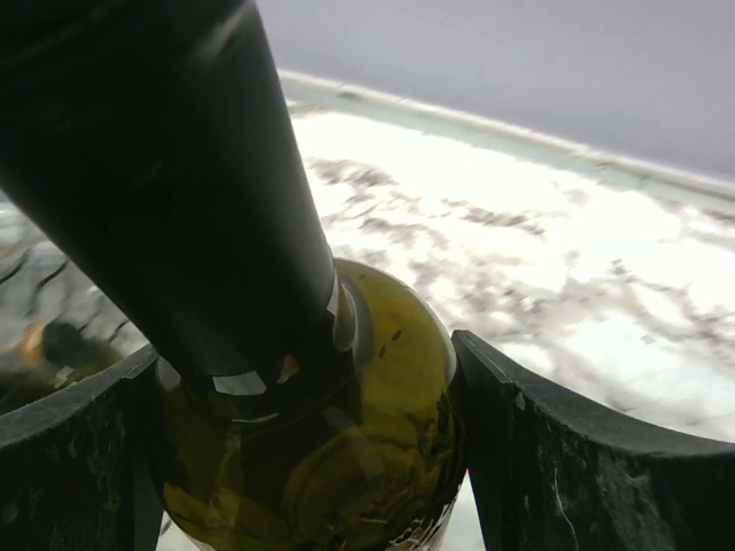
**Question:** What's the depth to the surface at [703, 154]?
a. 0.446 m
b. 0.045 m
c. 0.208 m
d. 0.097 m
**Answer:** a

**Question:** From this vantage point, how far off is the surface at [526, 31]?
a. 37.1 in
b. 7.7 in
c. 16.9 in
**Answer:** c

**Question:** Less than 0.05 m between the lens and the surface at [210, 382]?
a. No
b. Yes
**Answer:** a

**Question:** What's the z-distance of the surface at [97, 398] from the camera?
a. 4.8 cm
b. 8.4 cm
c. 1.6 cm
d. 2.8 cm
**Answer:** b

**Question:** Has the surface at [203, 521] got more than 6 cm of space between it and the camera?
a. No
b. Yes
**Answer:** b

